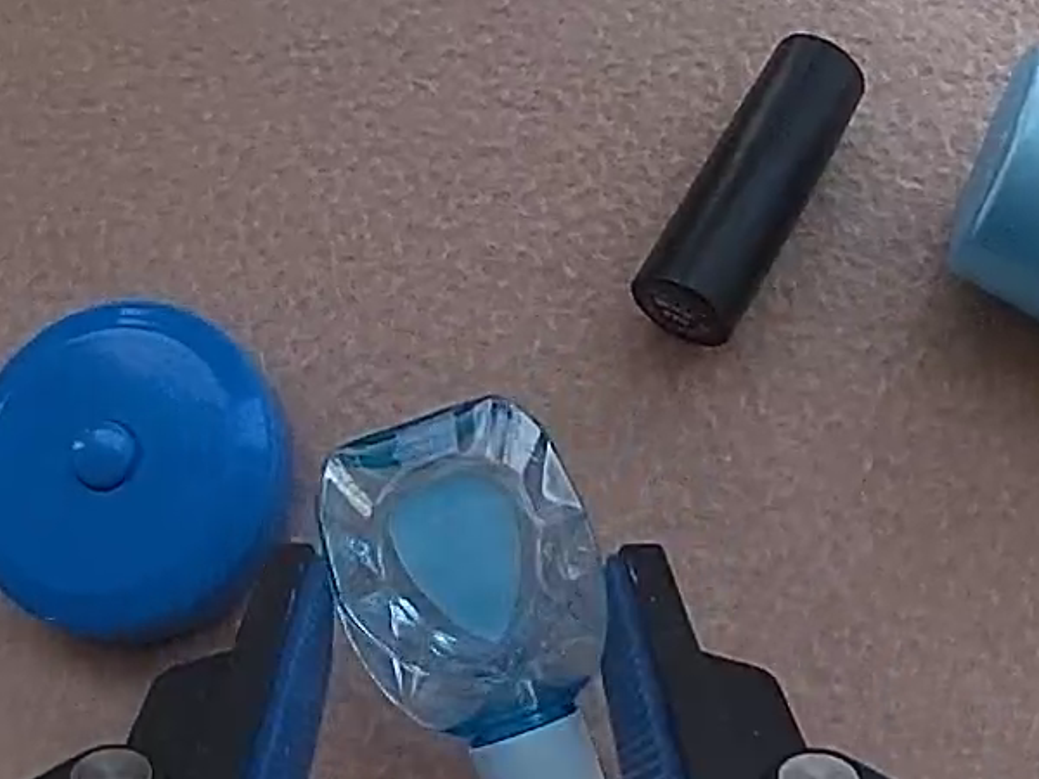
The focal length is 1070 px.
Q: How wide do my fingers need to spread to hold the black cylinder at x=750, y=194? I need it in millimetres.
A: 16 millimetres
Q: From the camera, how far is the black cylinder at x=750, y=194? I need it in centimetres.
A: 15.3 centimetres
